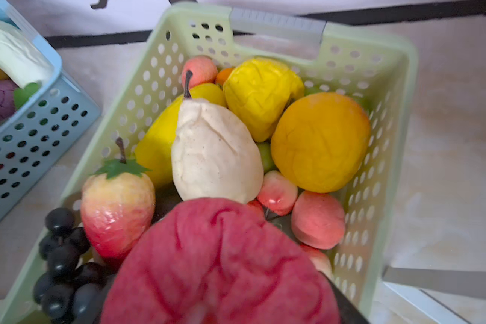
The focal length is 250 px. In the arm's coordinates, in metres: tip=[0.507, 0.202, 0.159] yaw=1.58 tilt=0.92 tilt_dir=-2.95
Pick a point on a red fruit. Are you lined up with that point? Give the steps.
Red fruit: at (219, 304)
Going straight down, the gripper lands at: (216, 287)
Gap right in the image ≈ 0.008 m
Gap up in the image ≈ -0.002 m
Image right, in the arm's axes = (cos(yaw), sin(yaw)) = (cos(1.58), sin(1.58)) = (-0.009, 1.000)
Image up, in the arm's axes = (-sin(yaw), cos(yaw)) = (-1.000, -0.009)
Move = gap right × image right + gap up × image up = 0.008 × (-0.009, 1.000) + (-0.002) × (-1.000, -0.009) = (0.002, 0.008) m
Goal = tip + move = (0.507, 0.202) + (0.002, 0.008) = (0.509, 0.210) m
Length of the move = √(0.002² + 0.008²) = 0.008 m
Lined up (within 0.02 m)? 0.008 < 0.02, so yes
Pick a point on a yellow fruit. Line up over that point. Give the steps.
Yellow fruit: at (320, 140)
Going straight down, the gripper lands at: (216, 287)
Gap right in the image ≈ 0.058 m
Gap up in the image ≈ 0.081 m
Image right, in the arm's axes = (cos(yaw), sin(yaw)) = (cos(1.58), sin(1.58)) = (-0.009, 1.000)
Image up, in the arm's axes = (-sin(yaw), cos(yaw)) = (-1.000, -0.009)
Move = gap right × image right + gap up × image up = 0.058 × (-0.009, 1.000) + 0.081 × (-1.000, -0.009) = (-0.082, 0.057) m
Goal = tip + move = (0.507, 0.202) + (-0.082, 0.057) = (0.425, 0.259) m
Length of the move = √((-0.082)² + 0.057²) = 0.100 m
Already lined up (within 0.02 m)? 0.100 ≥ 0.02, so no
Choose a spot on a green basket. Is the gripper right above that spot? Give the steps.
Green basket: at (362, 66)
Going straight down, the gripper lands at: (216, 287)
Gap right in the image ≈ 0.101 m
Gap up in the image ≈ 0.141 m
Image right, in the arm's axes = (cos(yaw), sin(yaw)) = (cos(1.58), sin(1.58)) = (-0.009, 1.000)
Image up, in the arm's axes = (-sin(yaw), cos(yaw)) = (-1.000, -0.009)
Move = gap right × image right + gap up × image up = 0.101 × (-0.009, 1.000) + 0.141 × (-1.000, -0.009) = (-0.142, 0.100) m
Goal = tip + move = (0.507, 0.202) + (-0.142, 0.100) = (0.365, 0.302) m
Length of the move = √((-0.142)² + 0.100²) = 0.174 m
Lined up (within 0.02 m)? 0.174 ≥ 0.02, so no
